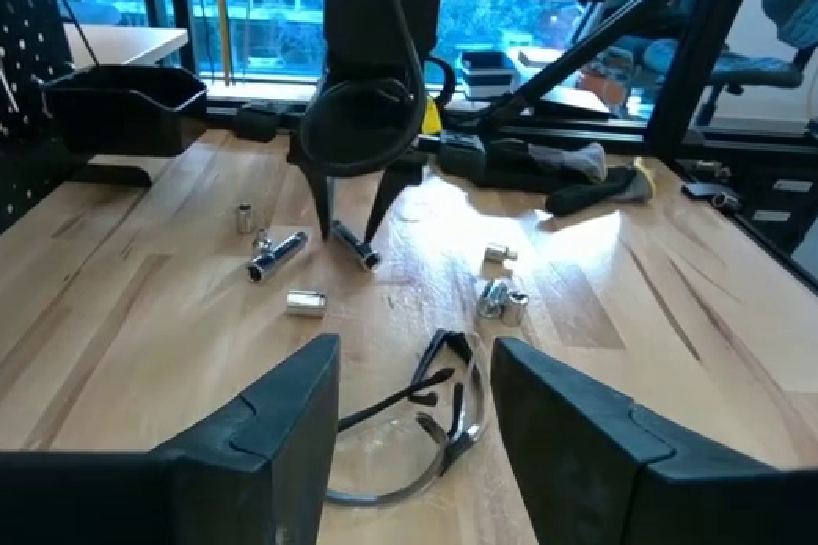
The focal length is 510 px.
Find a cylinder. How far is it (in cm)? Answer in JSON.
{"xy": [305, 302], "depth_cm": 34.6}
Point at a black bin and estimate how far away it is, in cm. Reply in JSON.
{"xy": [126, 109], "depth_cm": 39.2}
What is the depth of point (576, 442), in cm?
6.8
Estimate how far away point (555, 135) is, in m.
0.62
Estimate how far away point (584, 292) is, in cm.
39.0
